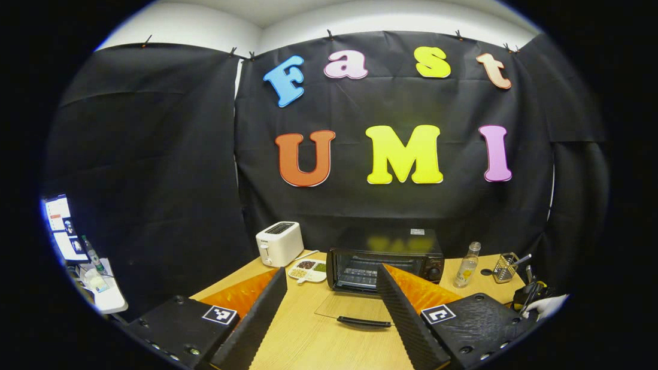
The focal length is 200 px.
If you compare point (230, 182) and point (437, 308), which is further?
point (230, 182)

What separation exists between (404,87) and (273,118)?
0.697 m

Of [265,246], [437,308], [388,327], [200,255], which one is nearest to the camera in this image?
[437,308]

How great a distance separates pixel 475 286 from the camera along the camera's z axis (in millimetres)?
401

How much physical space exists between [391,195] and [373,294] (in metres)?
0.475

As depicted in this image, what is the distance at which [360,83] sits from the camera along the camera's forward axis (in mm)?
807

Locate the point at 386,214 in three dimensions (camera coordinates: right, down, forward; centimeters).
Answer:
(25.2, 14.4, 80.4)

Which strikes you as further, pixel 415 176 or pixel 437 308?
pixel 415 176

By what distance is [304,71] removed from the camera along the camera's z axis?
34.94 inches

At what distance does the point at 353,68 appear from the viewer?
0.800 m

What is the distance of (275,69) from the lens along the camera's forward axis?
92.1cm

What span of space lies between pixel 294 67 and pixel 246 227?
1.079 metres

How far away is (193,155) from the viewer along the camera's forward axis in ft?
2.497

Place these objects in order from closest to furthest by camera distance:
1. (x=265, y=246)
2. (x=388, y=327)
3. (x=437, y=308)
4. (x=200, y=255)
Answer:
(x=437, y=308)
(x=388, y=327)
(x=265, y=246)
(x=200, y=255)

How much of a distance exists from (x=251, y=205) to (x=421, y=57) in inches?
51.13

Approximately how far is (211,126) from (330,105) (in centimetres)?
64.0

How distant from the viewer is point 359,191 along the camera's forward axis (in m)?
0.843

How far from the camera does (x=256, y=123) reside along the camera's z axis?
0.961 metres

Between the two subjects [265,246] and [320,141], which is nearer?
[265,246]

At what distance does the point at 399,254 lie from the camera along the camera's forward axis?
1.434ft

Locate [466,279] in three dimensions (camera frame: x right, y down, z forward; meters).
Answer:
(0.422, 0.329, 0.406)

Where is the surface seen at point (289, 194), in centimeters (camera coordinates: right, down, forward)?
(-19.8, 5.6, 94.3)

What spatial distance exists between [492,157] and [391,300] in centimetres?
90.1
